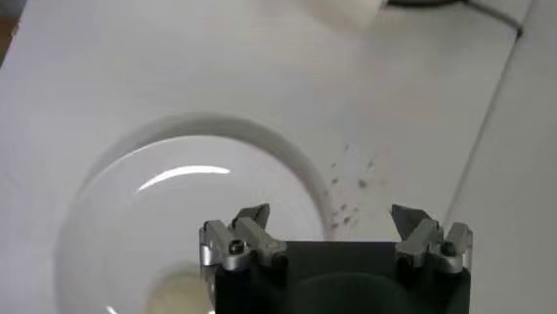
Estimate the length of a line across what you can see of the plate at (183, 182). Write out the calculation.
Physical span ≈ 28.5 cm
Edge pixels: (54, 265), (289, 170)
Apparent span = √((289 - 54)² + (265 - 170)²) = 253 px
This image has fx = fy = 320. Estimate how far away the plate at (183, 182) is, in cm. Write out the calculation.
Distance from the camera = focal length × physical span / apparent span = 320 × 28.5 / 253 = 36.0 cm
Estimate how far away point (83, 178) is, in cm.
37.7
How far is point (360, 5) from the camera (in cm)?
23.0
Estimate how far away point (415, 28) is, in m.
0.451
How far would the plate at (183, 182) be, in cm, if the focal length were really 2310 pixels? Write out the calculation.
Distance from the camera = focal length × physical span / apparent span = 2310 × 28.5 / 253 = 260.2 cm
